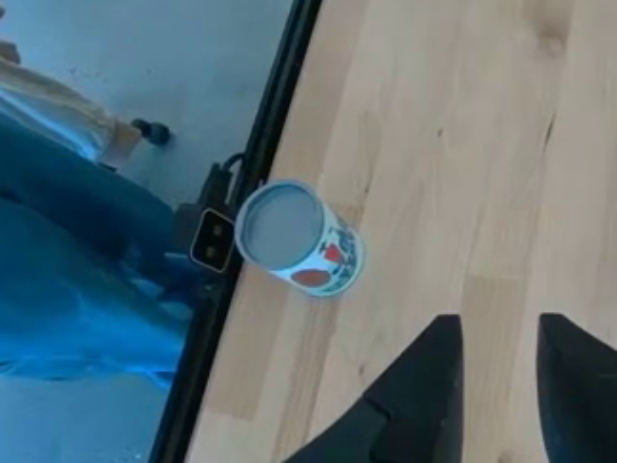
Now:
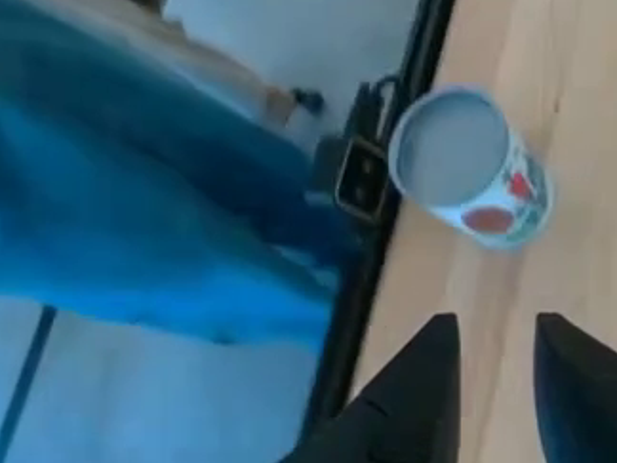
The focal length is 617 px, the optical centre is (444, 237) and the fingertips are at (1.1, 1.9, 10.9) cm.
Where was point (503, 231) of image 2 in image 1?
[323, 284]
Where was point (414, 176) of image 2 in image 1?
[254, 246]
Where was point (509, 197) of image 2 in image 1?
[326, 261]
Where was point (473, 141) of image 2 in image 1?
[298, 223]
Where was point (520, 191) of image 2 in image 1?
[334, 257]
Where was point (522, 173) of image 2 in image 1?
[335, 244]
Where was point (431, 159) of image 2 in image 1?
[267, 235]
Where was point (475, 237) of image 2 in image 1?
[301, 289]
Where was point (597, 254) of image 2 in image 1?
[391, 302]
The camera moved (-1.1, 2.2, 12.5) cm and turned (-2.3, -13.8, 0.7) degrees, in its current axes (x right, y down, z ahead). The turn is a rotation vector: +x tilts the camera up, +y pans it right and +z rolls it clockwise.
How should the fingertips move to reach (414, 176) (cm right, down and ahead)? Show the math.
In image 1: (254, 246)
Lens distortion: small
Without the rotation = (254, 246) rotated by (2.3, 13.8, -0.7) degrees = (408, 223)
Disparity in y = 223 - 176 = 47 px
Pixels from centre = 223 - 237 = -14 px
Depth = (focal length * move down - pixels from centre * move ahead) / disparity = (617 * 2.2 - (-14) * 12.5) / 47 = (1357.4 - (-175)) / 47 = 1532.4 / 47 = 32.6 cm
Right of the camera = (x - centre x) * depth / focal length = (414 - 444) * 32.6 / 617 = -1.6 cm
Down from the camera = (y - centre y) * depth / focal length = (176 - 237) * 32.6 / 617 = -3.2 cm
From the fingertips = (right, down, depth) - fingertips = (-1.6, -3.2, 32.6) - (1.1, 1.9, 10.9) = (-2.7, -5.1, 21.7) cm
Between the fingers? no
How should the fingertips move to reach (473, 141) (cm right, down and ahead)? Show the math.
In image 1: (298, 223)
Lens distortion: small
Without the rotation = (298, 223) rotated by (2.3, 13.8, -0.7) degrees = (449, 200)
Disparity in y = 200 - 141 = 59 px
Pixels from centre = 200 - 237 = -37 px
Depth = (focal length * move down - pixels from centre * move ahead) / disparity = (617 * 2.2 - (-37) * 12.5) / 59 = (1357.4 - (-462.5)) / 59 = 1819.9 / 59 = 30.8 cm
Right of the camera = (x - centre x) * depth / focal length = (473 - 444) * 30.8 / 617 = 1.4 cm
Down from the camera = (y - centre y) * depth / focal length = (141 - 237) * 30.8 / 617 = -4.8 cm
From the fingertips = (right, down, depth) - fingertips = (1.4, -4.8, 30.8) - (1.1, 1.9, 10.9) = (0.3, -6.7, 19.9) cm
Between the fingers? no
